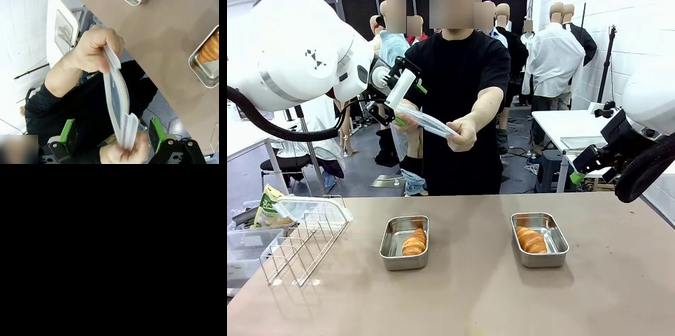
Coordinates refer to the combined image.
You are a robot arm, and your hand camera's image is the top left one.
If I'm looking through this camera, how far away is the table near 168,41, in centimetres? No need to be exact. 46 cm
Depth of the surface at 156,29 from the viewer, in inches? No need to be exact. 19 in
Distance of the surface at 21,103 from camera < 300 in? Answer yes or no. yes
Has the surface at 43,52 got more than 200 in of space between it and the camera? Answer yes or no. no
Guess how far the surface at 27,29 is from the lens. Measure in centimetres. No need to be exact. 171 cm
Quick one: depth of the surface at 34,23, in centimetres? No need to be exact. 170 cm
